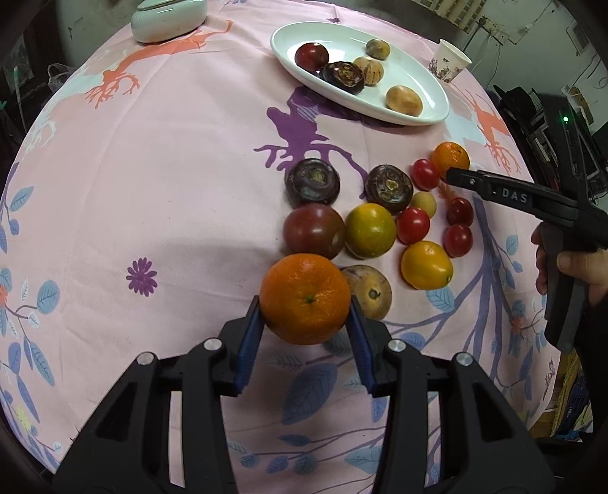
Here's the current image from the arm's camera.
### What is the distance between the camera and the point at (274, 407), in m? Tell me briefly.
Roughly 0.127 meters from the viewpoint.

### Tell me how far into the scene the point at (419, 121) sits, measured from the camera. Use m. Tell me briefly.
Roughly 0.200 meters.

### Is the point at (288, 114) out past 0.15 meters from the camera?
yes

